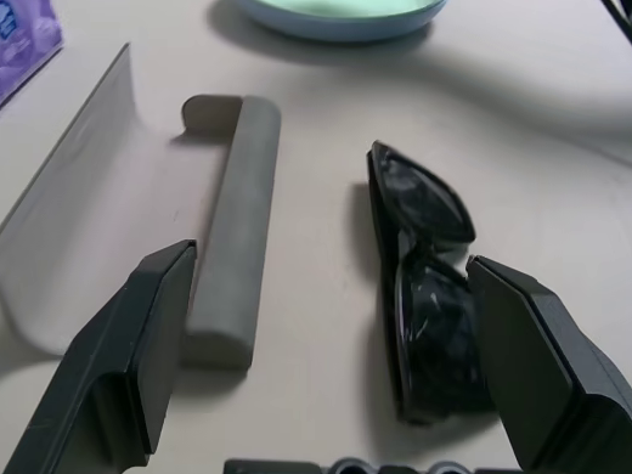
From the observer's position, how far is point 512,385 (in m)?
0.10

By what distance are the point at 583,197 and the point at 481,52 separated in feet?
0.57

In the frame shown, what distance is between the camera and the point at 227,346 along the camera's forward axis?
0.545 feet

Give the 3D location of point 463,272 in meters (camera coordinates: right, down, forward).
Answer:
(0.068, 0.017, 0.227)

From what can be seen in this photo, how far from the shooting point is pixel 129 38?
0.37 metres

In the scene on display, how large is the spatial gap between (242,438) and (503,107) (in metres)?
0.28

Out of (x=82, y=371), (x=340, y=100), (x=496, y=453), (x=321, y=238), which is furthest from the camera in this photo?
(x=340, y=100)

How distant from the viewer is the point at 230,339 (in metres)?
0.16

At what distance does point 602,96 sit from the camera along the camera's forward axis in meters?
0.35

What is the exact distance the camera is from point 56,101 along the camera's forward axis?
0.31 metres

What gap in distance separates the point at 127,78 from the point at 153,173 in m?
0.06

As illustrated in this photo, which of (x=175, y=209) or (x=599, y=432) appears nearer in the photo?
(x=599, y=432)

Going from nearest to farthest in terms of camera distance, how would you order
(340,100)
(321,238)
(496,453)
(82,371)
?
(82,371) → (496,453) → (321,238) → (340,100)

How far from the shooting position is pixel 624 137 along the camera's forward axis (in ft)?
1.04

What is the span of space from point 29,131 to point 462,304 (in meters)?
0.27

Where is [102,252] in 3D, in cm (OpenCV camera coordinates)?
(-9.9, 0.7, 21.6)

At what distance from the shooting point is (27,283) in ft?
0.54

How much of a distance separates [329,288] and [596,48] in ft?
1.14

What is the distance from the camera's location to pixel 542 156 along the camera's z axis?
0.30 m

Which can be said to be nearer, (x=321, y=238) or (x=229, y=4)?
(x=321, y=238)

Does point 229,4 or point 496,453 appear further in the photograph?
point 229,4

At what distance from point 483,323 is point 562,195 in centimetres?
19.0

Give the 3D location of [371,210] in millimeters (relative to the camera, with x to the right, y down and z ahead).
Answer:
(28, -14, 253)
